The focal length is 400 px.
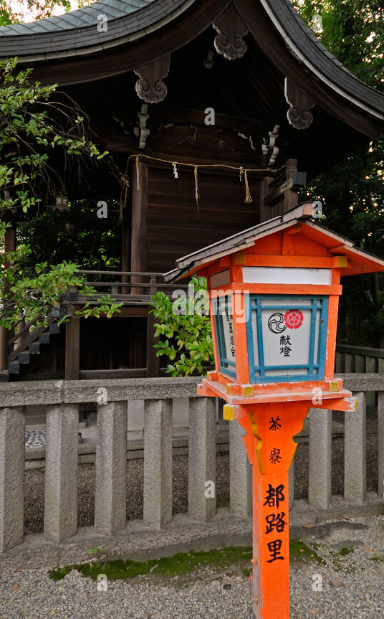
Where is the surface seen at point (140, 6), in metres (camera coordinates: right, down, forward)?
(-0.66, -4.00, 5.69)

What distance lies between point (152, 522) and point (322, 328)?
2.26 metres

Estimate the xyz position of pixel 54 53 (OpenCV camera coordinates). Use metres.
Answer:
(-1.65, -3.09, 5.22)

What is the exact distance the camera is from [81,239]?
38.5 feet

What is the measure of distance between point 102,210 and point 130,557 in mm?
7459

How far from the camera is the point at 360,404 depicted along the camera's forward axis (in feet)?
11.8

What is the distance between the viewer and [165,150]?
7283mm

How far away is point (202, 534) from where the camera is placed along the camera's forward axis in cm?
323

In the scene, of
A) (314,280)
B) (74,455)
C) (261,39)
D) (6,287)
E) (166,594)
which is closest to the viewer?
(314,280)

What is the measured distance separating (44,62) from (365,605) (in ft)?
21.1

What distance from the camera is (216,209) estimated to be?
7.55 meters

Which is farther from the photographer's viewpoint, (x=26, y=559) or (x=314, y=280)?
(x=26, y=559)

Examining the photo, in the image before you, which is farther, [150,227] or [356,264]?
[150,227]

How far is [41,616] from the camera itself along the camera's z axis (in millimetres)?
2462

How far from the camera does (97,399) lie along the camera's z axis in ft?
10.2

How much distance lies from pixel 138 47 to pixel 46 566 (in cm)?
606

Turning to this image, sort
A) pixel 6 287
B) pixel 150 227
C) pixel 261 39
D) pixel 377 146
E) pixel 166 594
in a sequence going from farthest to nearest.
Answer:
1. pixel 377 146
2. pixel 150 227
3. pixel 261 39
4. pixel 6 287
5. pixel 166 594

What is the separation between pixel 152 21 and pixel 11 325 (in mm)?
4487

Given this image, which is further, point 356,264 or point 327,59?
point 327,59

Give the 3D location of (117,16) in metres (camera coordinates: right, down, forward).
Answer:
(-0.95, -3.79, 5.59)

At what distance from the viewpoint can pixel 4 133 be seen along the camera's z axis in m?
3.59

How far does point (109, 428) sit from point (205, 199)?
17.6 ft

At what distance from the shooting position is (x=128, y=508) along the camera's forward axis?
392 cm
